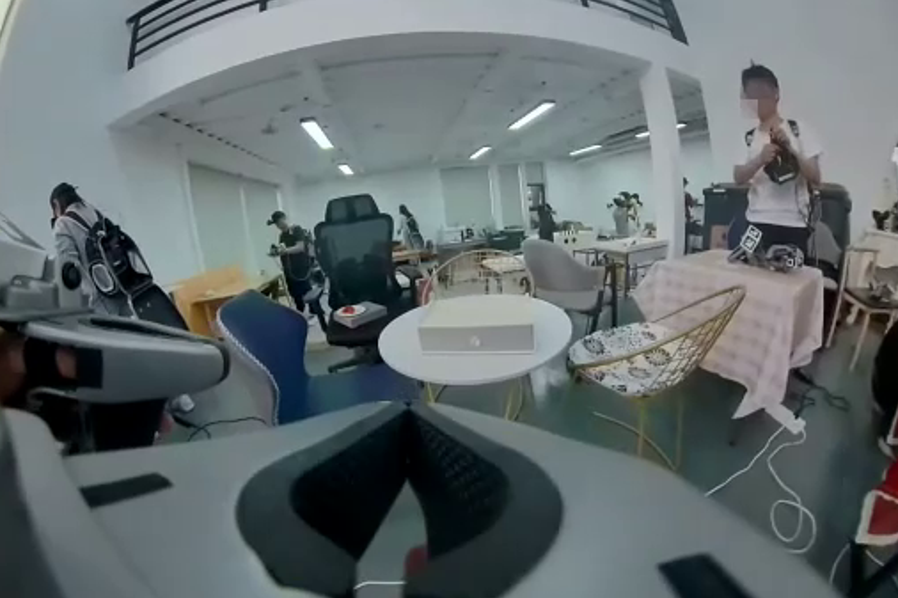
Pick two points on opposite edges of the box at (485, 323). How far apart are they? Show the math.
Real size ≈ 22.9 cm
Endpoints: (421, 323), (533, 323)
Apparent size = 533 - 421 = 112 px
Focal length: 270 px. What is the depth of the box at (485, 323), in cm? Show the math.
Depth = focal length * real size / apparent size = 270 * 22.9 / 112 = 55.2 cm
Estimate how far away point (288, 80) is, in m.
2.317
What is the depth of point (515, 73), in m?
2.706
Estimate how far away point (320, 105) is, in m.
2.870
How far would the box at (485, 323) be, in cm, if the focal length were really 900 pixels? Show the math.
Depth = focal length * real size / apparent size = 900 * 22.9 / 112 = 184.0 cm
